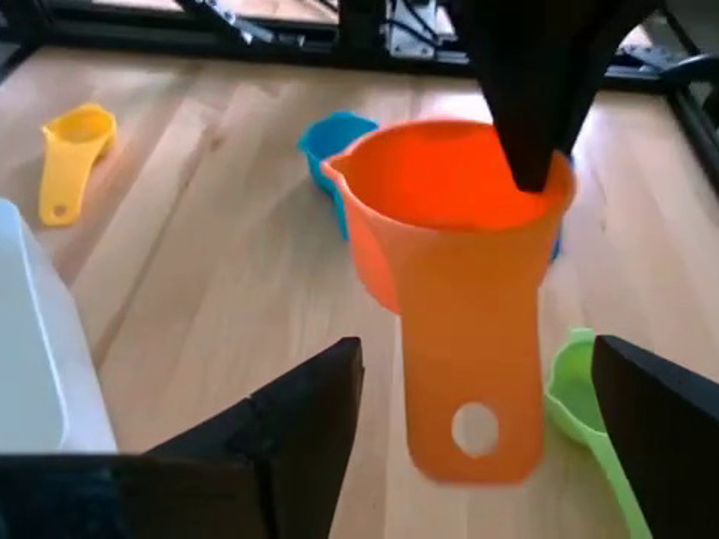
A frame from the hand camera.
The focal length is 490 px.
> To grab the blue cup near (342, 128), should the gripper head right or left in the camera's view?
Left
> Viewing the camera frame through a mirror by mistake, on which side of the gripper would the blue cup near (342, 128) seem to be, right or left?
Right
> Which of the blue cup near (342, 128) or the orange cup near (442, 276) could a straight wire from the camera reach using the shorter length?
The orange cup
